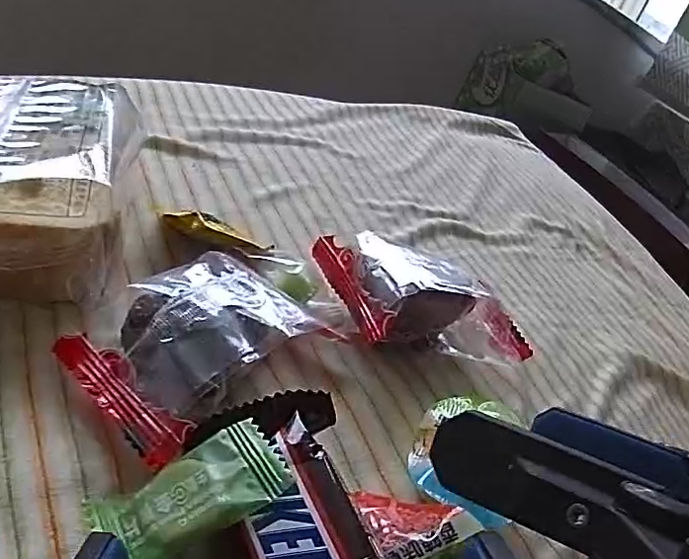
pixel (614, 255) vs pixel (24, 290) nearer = pixel (24, 290)
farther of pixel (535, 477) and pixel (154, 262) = pixel (154, 262)
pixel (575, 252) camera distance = 37.3 cm
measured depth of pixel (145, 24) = 68.3 cm
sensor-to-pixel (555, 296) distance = 31.2 cm
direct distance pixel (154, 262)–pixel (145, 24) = 59.5 cm
